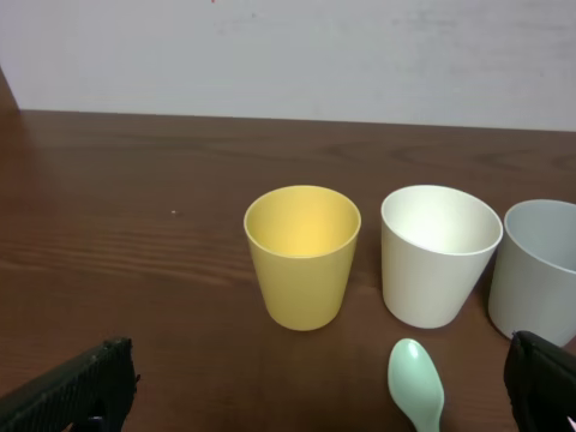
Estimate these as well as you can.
distance camera the surface at (196, 369)
A rough figure will do.

26 centimeters.

Along the viewing direction, how far away is the surface at (498, 291)? A rough figure will do.

26 centimeters.

Check whether the distance from the camera to the surface at (430, 214) exceeds 48 centimeters.

No.

Nearer to camera: the surface at (349, 70), or the surface at (528, 283)?

The surface at (528, 283).

depth check: the surface at (265, 361) vs the surface at (166, 196), which is farther

The surface at (166, 196).

Estimate the real-world distance between the surface at (196, 369) and the surface at (430, 214). A rough figure will do.

20 centimeters.

Please determine how far apart the surface at (265, 361) and the surface at (528, 283) are. A rough figure will do.

17 centimeters.

How much distance lies between the surface at (349, 70) and the surface at (166, 196), point to point? A rough figure will do.

30 centimeters.

